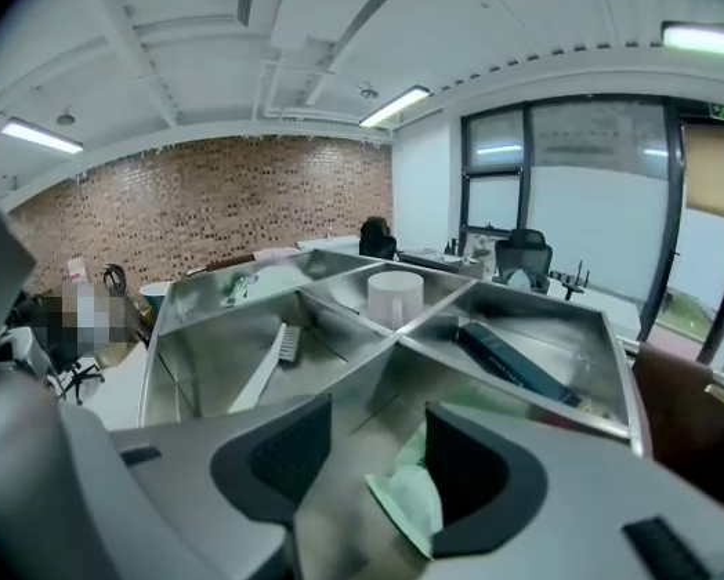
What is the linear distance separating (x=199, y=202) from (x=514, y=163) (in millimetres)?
4280

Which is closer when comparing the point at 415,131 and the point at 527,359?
the point at 527,359

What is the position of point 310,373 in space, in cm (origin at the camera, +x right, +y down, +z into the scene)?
(-7.3, 11.5, 27.6)

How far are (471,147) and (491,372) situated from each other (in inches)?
133.81

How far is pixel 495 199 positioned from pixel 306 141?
294.7cm

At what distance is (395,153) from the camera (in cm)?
335.1

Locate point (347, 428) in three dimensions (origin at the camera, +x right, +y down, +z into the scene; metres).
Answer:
(-0.016, 0.135, 0.182)

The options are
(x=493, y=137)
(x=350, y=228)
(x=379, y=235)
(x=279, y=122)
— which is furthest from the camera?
(x=350, y=228)

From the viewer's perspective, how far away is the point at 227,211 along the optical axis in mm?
2774

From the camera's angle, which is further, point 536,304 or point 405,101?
point 405,101

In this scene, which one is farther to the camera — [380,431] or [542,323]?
[542,323]

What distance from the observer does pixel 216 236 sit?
110.99 inches

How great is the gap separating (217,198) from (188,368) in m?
3.377

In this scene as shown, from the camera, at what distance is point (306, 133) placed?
2.705 meters

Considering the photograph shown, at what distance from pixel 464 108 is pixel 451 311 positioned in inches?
134.16

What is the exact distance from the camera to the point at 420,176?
3012 mm

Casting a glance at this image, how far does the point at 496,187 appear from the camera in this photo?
2317mm

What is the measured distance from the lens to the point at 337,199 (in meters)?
3.428

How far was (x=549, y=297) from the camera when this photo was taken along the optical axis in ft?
0.848

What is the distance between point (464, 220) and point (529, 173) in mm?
1137

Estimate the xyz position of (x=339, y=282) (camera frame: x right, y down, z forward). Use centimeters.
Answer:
(-4.3, -1.4, 39.6)

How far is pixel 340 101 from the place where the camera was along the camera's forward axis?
2433mm

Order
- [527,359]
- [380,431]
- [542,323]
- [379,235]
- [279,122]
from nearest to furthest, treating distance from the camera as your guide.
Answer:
1. [380,431]
2. [527,359]
3. [542,323]
4. [379,235]
5. [279,122]
